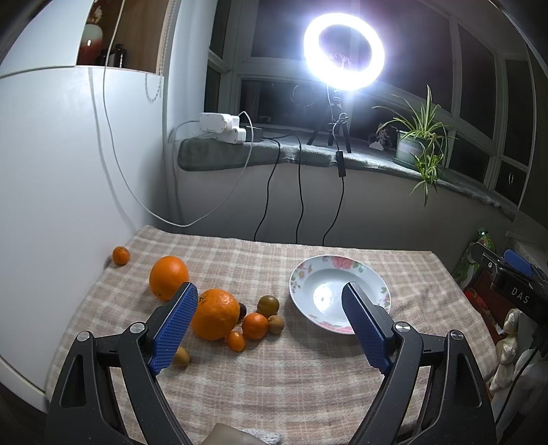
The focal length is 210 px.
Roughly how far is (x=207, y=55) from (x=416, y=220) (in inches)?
38.84

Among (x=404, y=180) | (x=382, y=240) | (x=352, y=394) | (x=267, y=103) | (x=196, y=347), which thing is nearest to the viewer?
(x=352, y=394)

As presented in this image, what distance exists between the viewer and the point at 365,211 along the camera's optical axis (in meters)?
0.57

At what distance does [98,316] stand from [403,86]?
68.13 inches

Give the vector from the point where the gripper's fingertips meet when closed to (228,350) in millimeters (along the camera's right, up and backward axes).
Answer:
(-55, -129, -114)

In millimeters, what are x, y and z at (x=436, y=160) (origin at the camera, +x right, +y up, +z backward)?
(436, 175, -402)

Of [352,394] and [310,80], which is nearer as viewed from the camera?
[352,394]

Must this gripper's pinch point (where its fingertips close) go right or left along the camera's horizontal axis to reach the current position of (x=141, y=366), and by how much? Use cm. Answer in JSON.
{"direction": "left", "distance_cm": 4.3}

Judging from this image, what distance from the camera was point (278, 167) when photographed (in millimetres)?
529

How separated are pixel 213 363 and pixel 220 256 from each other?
0.735ft

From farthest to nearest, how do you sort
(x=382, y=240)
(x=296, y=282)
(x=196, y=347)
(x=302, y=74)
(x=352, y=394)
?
(x=302, y=74)
(x=382, y=240)
(x=296, y=282)
(x=196, y=347)
(x=352, y=394)

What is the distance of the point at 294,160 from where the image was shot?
0.51 meters

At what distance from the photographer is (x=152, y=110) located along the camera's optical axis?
0.42 m

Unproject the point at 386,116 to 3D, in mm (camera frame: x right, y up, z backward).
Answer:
(723, 692, -1036)

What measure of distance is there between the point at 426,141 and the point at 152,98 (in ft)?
2.51

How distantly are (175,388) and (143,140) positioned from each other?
507 millimetres

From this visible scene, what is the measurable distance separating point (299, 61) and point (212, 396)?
140.4 cm

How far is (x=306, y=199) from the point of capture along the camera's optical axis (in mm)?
565

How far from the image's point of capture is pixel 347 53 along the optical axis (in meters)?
0.47

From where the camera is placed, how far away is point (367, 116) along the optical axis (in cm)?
106.6

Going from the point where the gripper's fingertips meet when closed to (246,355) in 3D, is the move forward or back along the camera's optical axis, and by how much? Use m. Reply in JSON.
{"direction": "forward", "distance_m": 0.109}

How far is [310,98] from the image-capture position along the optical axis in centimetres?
110.2

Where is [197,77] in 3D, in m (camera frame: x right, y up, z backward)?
(-0.264, 0.545, -0.591)

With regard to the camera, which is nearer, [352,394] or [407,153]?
[352,394]

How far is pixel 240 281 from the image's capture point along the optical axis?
1.194 ft

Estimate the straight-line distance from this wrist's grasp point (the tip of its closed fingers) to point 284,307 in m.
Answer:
0.21

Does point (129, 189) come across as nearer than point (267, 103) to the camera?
Yes
